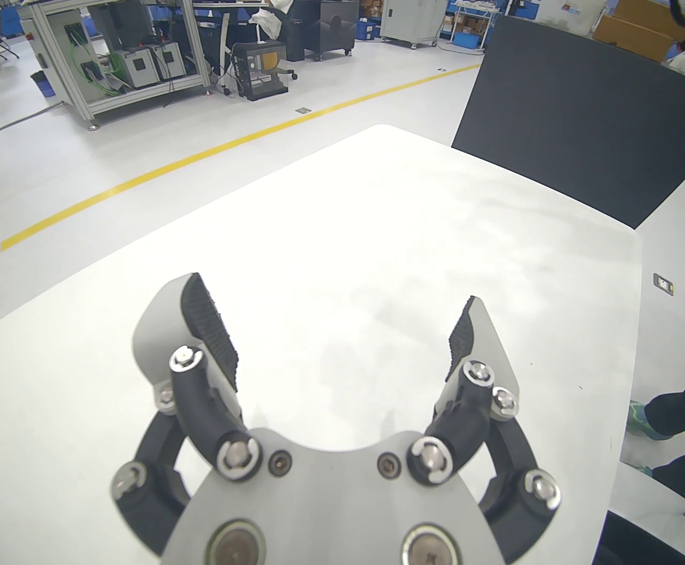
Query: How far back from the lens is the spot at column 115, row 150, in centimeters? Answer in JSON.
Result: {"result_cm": 179.8}
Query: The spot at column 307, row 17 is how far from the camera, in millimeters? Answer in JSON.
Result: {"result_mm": 3206}
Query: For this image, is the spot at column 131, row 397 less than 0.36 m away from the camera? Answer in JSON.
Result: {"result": true}
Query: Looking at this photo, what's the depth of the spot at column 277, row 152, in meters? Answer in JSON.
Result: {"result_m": 1.831}
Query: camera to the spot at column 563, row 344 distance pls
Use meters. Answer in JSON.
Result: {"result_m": 0.282}
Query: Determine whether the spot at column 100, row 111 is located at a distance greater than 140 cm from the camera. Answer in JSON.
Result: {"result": true}
